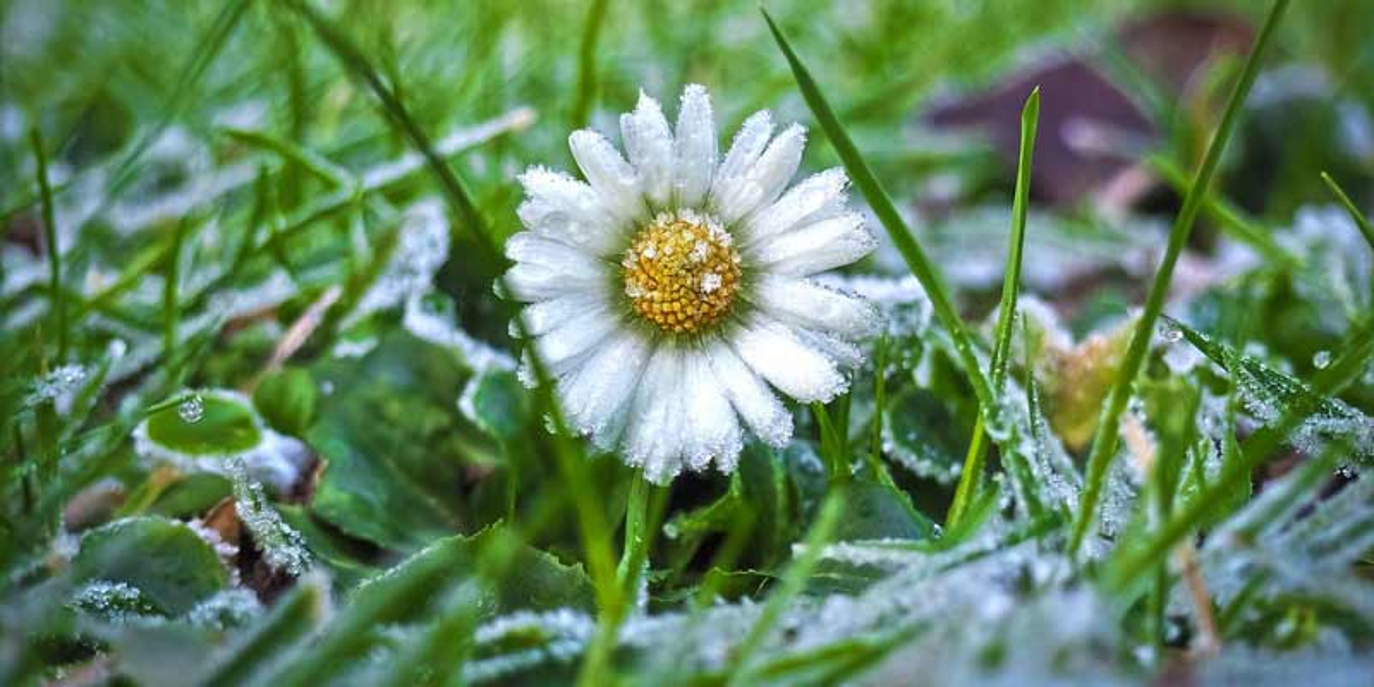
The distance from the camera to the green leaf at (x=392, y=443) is 14.3 centimeters.
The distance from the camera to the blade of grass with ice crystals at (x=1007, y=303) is 12.0 centimeters.
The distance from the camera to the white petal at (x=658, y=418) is 11.8 centimeters.
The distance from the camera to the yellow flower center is 12.0 centimeters.
